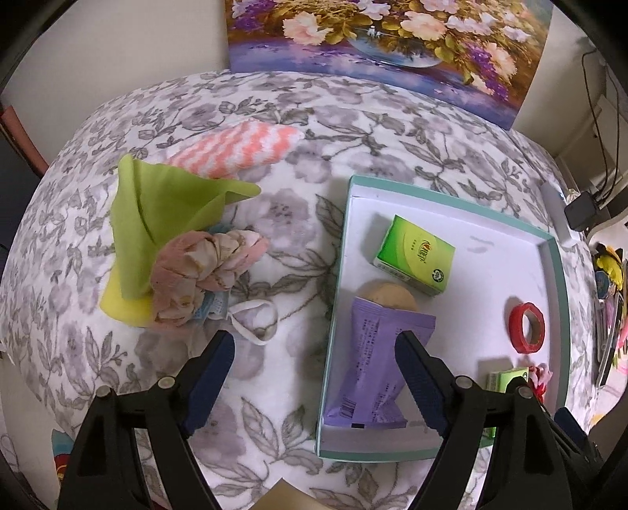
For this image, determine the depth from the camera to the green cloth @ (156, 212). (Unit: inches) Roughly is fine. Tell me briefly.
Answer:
That's 6 inches.
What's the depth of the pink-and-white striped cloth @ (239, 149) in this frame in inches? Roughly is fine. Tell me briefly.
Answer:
6 inches or so.
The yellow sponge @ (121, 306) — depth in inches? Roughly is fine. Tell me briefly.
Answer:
Around 6 inches.
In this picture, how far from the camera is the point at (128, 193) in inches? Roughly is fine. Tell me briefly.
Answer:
Estimated at 5 inches.
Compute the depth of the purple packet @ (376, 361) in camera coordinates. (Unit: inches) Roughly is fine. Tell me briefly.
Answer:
Somewhere near 6 inches.
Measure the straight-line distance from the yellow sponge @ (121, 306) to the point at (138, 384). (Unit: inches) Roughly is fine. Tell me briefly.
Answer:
3 inches
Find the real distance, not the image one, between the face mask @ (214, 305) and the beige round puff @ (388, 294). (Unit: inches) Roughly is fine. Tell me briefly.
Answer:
That's roughly 5 inches.
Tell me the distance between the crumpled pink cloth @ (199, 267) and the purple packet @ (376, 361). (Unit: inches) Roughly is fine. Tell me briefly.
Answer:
It comes to 5 inches.
